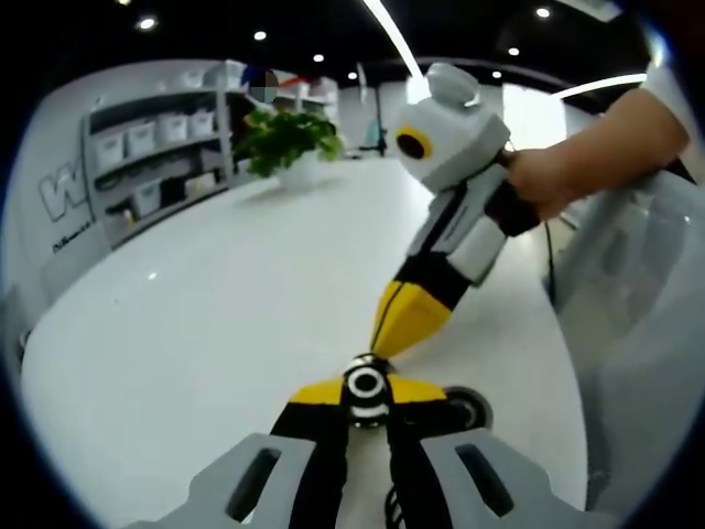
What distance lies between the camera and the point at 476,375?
136 mm

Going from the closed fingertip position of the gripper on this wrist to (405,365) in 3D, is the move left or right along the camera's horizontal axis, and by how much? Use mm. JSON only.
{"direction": "right", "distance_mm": 28}

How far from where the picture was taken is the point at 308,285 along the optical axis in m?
0.24

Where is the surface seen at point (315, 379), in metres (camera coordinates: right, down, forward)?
(-0.031, 0.074, 0.147)

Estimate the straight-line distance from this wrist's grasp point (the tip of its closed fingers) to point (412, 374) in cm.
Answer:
4.6

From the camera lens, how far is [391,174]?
884 millimetres

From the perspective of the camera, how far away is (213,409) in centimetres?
12.0

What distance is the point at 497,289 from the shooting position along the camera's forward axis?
0.21 metres

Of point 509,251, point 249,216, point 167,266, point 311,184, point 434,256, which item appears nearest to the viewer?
point 434,256

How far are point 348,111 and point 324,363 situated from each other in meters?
5.41

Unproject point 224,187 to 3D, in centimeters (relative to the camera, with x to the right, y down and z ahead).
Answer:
(-143.3, -87.4, 205.8)

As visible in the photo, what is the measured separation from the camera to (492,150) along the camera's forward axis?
0.11 m

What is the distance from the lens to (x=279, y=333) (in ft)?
0.61

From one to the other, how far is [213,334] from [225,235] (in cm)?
31.0

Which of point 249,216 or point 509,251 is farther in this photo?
point 249,216

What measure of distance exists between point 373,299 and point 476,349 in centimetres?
10.4

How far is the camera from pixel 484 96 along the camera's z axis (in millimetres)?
3354

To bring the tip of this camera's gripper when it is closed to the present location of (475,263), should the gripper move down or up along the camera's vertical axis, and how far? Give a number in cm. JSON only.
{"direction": "up", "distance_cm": 6.2}

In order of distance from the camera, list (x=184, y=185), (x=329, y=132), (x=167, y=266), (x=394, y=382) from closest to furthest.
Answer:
(x=394, y=382) → (x=167, y=266) → (x=329, y=132) → (x=184, y=185)

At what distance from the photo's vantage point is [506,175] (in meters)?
0.11

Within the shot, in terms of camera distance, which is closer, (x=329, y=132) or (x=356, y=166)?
(x=329, y=132)

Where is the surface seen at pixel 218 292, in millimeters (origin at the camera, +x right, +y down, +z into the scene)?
(-171, 26, 245)

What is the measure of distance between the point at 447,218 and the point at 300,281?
0.17 metres

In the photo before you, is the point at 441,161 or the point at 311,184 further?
the point at 311,184

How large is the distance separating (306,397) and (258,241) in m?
0.34

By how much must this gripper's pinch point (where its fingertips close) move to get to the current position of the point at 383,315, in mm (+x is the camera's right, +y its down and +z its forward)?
(11, -31, 25)

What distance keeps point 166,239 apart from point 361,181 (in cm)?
65.0
